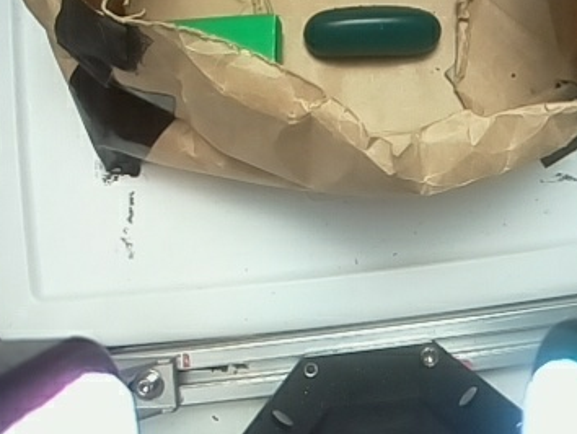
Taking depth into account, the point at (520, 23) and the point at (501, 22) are 1 cm apart.
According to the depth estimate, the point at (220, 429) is 29 cm from the camera.
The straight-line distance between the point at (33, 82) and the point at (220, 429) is 22 cm.
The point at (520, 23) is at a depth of 28 cm.
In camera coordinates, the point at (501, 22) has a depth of 28 cm.
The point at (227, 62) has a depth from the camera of 19 cm.
